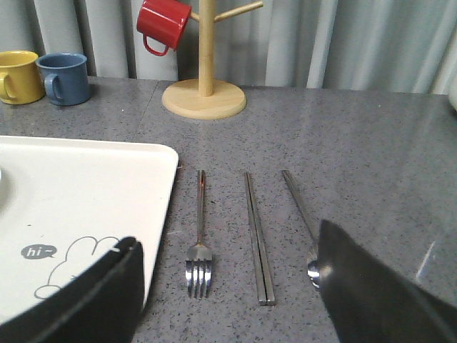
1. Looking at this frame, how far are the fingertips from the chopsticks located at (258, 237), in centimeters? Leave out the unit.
25.4
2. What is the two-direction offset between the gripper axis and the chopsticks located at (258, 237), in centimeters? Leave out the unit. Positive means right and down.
2.8, 12.9
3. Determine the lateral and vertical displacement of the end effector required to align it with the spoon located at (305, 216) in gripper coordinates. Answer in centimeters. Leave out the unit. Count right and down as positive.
8.4, 12.3
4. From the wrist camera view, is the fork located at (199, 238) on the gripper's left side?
Yes
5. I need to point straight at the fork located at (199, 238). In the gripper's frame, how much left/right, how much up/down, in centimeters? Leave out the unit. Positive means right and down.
-3.2, 12.6
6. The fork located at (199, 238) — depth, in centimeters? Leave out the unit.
35.8
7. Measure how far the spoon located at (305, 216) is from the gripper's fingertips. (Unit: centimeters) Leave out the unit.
29.1
